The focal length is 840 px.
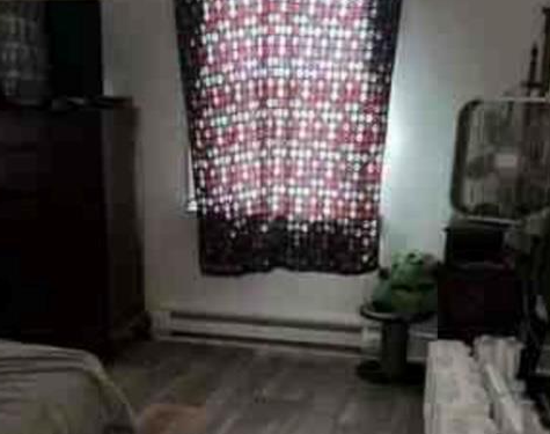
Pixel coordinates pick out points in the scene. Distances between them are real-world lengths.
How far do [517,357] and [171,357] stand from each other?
165cm

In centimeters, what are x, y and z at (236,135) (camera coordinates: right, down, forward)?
(-18, -38, 402)

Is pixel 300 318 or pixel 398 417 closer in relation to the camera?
pixel 398 417

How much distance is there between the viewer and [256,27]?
3.90 m

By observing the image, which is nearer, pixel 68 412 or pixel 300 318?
pixel 68 412

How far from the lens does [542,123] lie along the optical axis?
3.73m

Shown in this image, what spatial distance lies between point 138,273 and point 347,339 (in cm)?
111

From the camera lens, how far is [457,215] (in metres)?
3.86

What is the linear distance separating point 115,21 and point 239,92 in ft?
2.42

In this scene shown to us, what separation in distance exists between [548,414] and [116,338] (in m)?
1.96

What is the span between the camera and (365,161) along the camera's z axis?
392 cm

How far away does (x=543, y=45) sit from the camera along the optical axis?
375 cm

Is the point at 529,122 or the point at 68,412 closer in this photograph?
the point at 68,412

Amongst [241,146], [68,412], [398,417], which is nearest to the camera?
[68,412]

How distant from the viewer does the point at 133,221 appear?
416 centimetres

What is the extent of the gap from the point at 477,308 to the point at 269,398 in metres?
0.96

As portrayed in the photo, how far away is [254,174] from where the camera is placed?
4.05 meters

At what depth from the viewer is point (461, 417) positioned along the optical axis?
8.48 ft

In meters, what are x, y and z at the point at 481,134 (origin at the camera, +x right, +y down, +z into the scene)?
(0.90, -0.36, 3.82)

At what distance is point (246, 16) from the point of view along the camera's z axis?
3904 millimetres

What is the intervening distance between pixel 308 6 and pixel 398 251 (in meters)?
1.20

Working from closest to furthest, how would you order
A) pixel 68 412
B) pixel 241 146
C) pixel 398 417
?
pixel 68 412, pixel 398 417, pixel 241 146

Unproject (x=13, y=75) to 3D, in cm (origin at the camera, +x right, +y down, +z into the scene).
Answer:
(-122, -66, 391)
